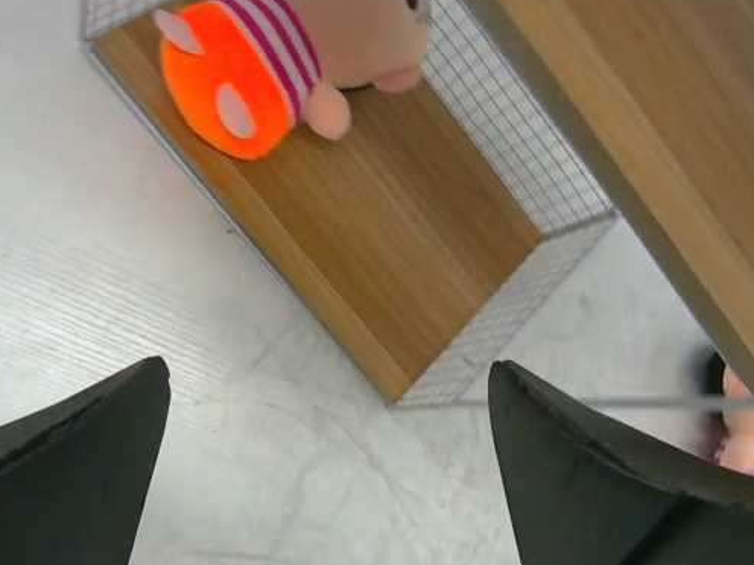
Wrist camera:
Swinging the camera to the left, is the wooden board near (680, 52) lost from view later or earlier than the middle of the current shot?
earlier
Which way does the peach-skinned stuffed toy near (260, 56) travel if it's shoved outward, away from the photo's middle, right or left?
left
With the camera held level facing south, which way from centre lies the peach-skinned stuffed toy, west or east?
east
